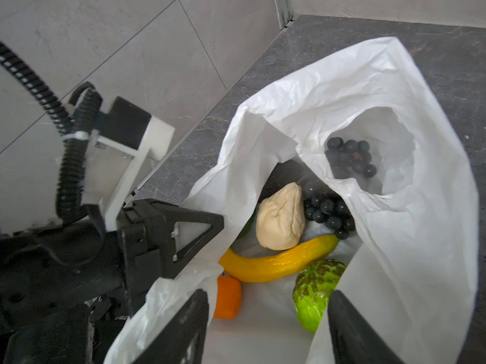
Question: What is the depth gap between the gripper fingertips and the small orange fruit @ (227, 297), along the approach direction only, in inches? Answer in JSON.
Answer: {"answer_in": 4}

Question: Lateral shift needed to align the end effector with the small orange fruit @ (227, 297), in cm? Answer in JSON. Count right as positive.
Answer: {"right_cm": -5}

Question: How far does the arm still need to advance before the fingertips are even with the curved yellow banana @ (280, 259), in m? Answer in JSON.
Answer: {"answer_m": 0.14}

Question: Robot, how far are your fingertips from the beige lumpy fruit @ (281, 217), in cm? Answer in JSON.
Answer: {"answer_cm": 17}

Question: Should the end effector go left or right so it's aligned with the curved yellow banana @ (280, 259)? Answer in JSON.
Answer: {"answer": "right"}

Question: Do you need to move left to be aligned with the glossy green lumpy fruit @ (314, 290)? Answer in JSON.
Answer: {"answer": false}

